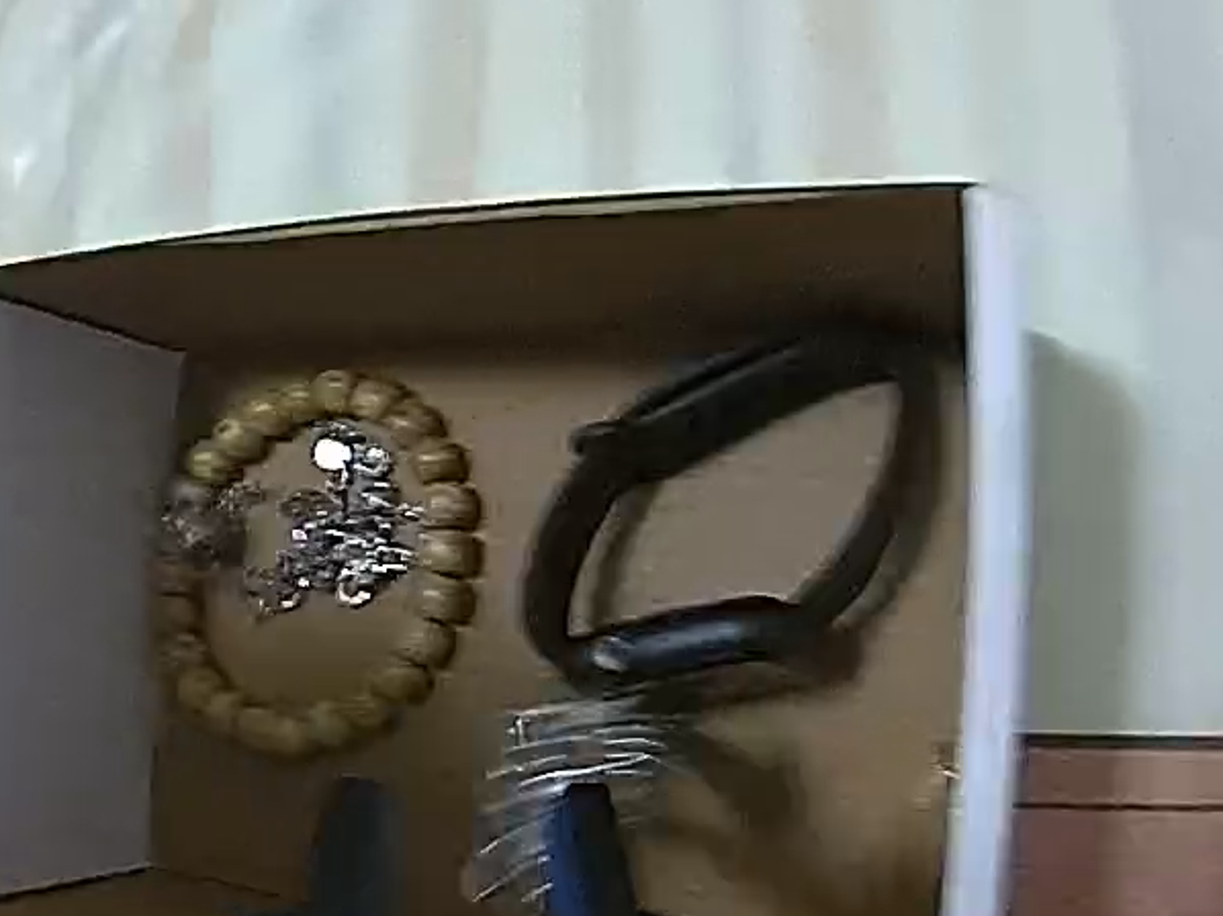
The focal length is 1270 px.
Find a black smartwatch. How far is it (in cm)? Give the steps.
Location: (694, 416)
Opposite edges: (541, 523), (922, 493)
Apparent size = √((922 - 541)² + (523 - 493)²) = 382 px
True size ≈ 6.4 cm
Depth = focal length · true size / apparent size = 1270 · 6.4 / 382 = 21.3 cm
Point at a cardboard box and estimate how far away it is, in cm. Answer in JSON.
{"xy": [80, 831], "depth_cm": 24.7}
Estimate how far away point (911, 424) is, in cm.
19.8
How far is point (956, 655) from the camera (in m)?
0.199
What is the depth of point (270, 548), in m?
0.260
